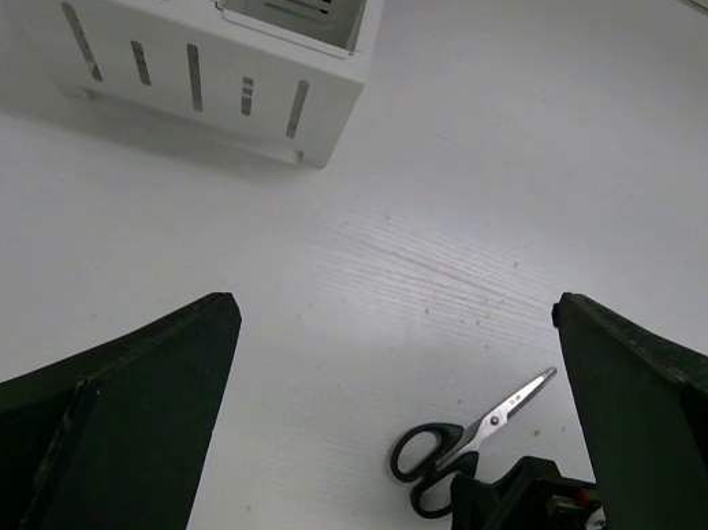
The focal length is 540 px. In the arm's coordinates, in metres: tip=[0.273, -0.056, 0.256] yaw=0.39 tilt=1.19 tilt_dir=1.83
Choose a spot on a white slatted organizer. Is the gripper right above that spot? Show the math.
White slatted organizer: pixel (257, 52)
Spot straight below the gripper: (295, 359)
Offset right in the image ≈ -0.044 m
Offset up in the image ≈ 0.151 m
Image right, in the arm's axes = (cos(yaw), sin(yaw)) = (cos(0.39), sin(0.39)) = (0.925, 0.380)
Image up, in the arm's axes = (-sin(yaw), cos(yaw)) = (-0.380, 0.925)
Move = offset right · image right + offset up · image up = -0.044 · (0.925, 0.380) + 0.151 · (-0.380, 0.925) = (-0.098, 0.123) m
Goal = tip + move = (0.273, -0.056) + (-0.098, 0.123) = (0.175, 0.067) m
Distance to move = √((-0.098)² + 0.123²) = 0.157 m
Lined up (within 0.02 m)? 0.157 ≥ 0.02, so no
